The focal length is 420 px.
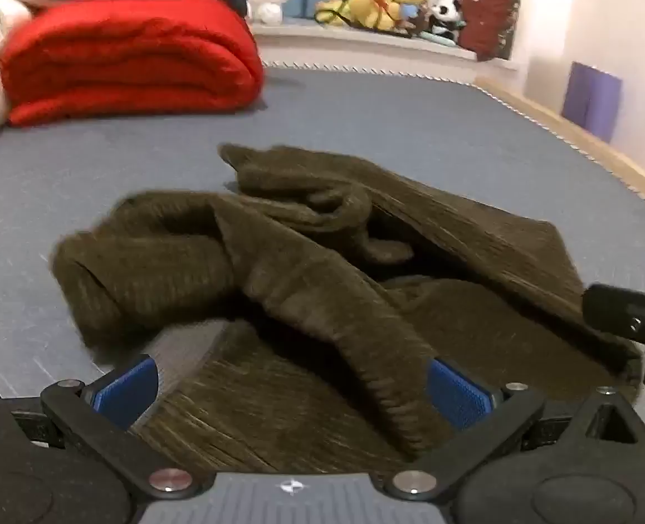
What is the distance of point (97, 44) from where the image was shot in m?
0.635

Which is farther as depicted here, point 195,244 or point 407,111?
point 407,111

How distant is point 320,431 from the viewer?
0.245 m

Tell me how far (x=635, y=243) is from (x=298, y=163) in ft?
1.846

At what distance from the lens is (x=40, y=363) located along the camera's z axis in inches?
10.56

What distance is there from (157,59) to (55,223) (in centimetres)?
44.1

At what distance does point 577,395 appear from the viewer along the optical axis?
0.278m

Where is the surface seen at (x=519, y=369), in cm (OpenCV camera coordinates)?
(15.9, 8.6, 29.8)

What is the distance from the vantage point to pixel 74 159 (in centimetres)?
58.1

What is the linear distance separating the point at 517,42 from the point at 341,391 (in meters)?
1.577

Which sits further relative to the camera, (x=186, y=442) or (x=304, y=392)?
(x=304, y=392)

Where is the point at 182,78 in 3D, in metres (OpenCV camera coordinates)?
(-0.278, -0.371, 0.739)

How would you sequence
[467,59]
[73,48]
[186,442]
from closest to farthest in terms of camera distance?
[186,442] → [73,48] → [467,59]

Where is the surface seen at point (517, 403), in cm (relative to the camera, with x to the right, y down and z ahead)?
(4.7, 3.4, 8.7)

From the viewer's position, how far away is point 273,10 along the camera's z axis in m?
1.201

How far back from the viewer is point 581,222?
0.576 meters

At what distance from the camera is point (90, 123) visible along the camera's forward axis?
730 millimetres

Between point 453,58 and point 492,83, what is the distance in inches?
6.73

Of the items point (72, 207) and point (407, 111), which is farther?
point (407, 111)

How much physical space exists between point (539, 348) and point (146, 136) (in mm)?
692

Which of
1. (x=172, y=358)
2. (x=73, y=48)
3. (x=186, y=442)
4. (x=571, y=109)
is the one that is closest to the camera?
(x=186, y=442)

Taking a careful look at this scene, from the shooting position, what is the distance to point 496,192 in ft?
2.031

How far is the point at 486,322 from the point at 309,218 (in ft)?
0.561
